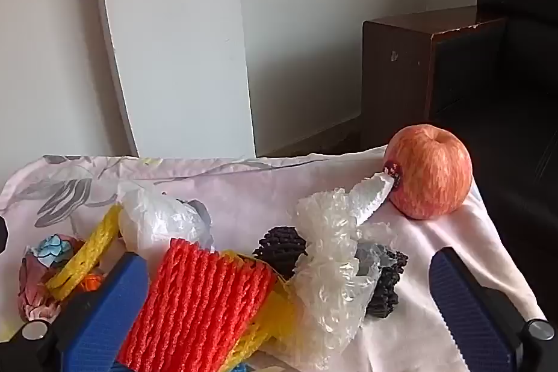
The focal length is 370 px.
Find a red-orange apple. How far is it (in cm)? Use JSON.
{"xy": [429, 164], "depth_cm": 28.1}
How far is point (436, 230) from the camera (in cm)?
29.4
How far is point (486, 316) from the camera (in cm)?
7.6
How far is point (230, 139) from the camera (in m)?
0.834
